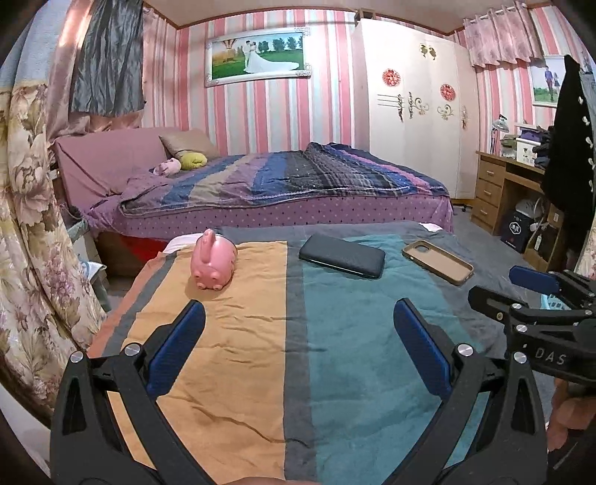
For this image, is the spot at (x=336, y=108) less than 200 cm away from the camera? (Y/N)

N

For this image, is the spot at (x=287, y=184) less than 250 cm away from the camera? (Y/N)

Y

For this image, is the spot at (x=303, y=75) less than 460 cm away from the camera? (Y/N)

Y

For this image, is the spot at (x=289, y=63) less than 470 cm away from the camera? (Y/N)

Y

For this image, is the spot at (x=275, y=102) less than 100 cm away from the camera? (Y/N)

N

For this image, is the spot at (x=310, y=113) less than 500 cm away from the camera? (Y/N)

Y

